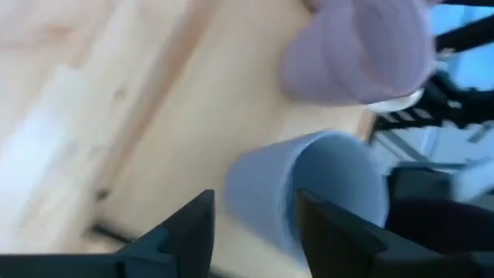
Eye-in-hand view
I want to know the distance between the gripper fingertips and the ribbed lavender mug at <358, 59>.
13.3 cm.
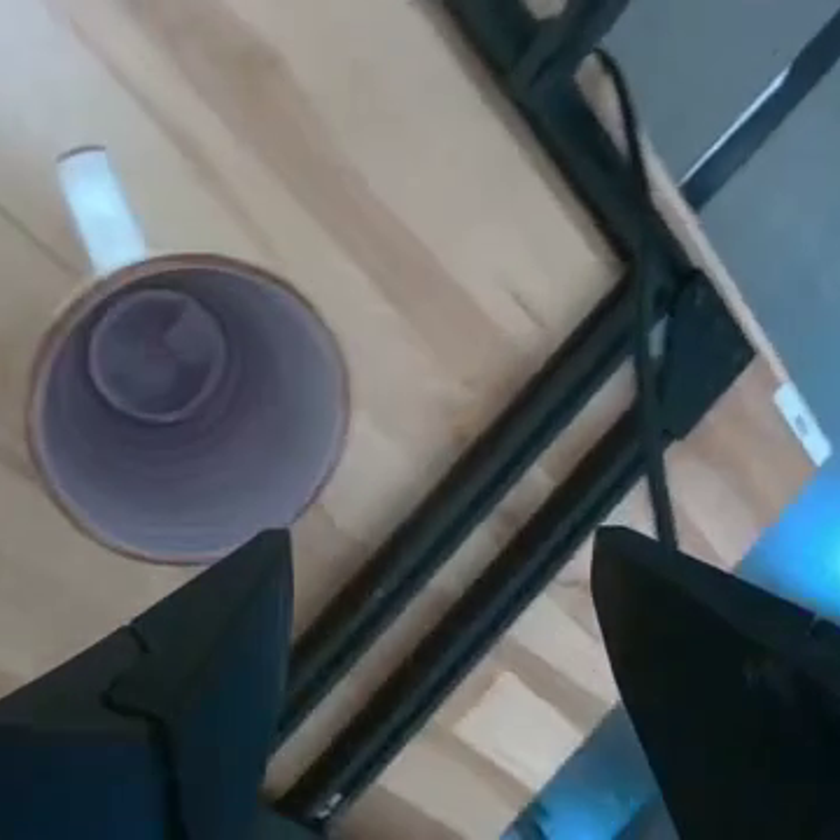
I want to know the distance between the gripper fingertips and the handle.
14.2 cm.
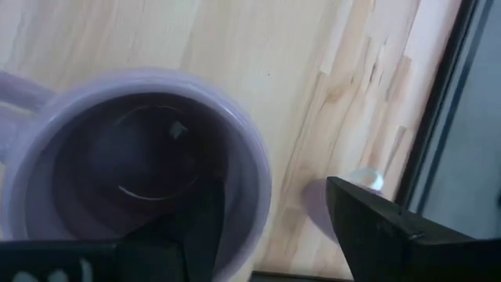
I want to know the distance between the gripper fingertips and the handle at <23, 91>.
15.6 cm.
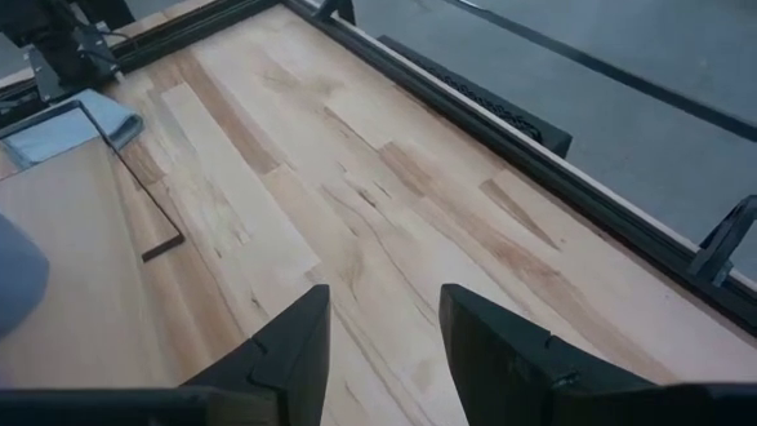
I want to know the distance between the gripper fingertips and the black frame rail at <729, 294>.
35.5 cm.
